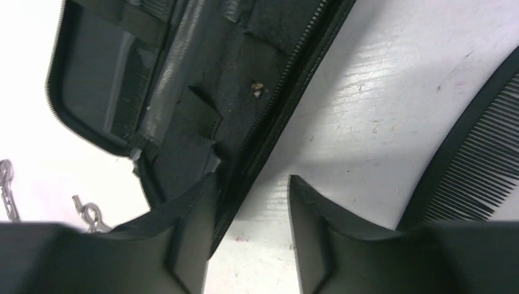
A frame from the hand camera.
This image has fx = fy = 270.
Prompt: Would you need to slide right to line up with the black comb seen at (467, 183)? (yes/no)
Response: Yes.

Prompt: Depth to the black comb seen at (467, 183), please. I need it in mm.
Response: ~133 millimetres.

